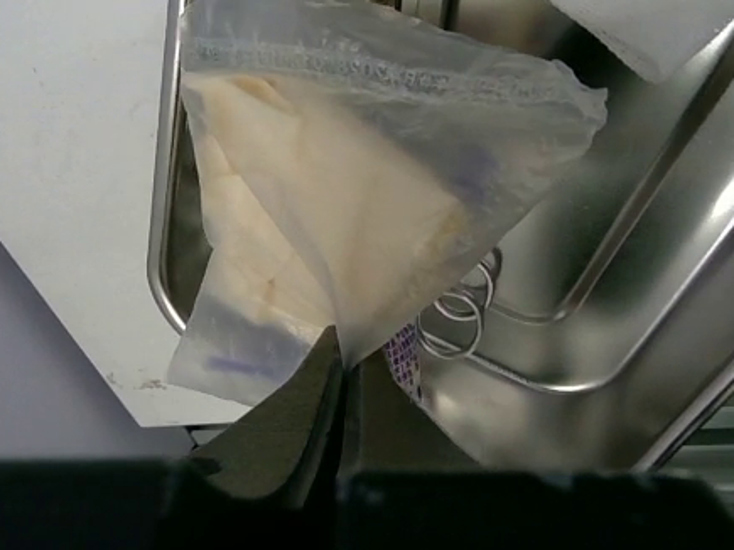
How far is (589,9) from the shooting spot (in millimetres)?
132

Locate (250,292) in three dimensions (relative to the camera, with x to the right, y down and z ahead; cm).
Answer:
(-2.8, 0.4, 16.0)

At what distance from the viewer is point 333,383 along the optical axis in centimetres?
10.7

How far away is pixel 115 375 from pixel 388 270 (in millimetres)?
238

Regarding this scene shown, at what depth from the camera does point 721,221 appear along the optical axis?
0.590 ft

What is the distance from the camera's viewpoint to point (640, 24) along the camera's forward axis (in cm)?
12.9

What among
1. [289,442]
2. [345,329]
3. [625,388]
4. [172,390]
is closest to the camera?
[289,442]

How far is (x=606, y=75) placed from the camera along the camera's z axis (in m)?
0.168

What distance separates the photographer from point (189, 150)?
0.186 metres

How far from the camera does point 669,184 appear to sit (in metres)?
0.179

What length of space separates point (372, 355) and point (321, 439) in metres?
0.039

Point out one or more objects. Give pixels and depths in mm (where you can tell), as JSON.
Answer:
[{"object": "clear packet", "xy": [350, 172]}, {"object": "steel tray", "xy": [721, 189], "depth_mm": 175}]

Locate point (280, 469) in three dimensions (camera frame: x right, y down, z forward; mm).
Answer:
(-9, 21, 72)

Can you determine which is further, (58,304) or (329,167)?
(58,304)

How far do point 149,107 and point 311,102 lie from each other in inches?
4.40

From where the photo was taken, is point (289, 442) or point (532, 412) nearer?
point (289, 442)

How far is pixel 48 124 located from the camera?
24.4cm

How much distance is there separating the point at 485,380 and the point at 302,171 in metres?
0.130
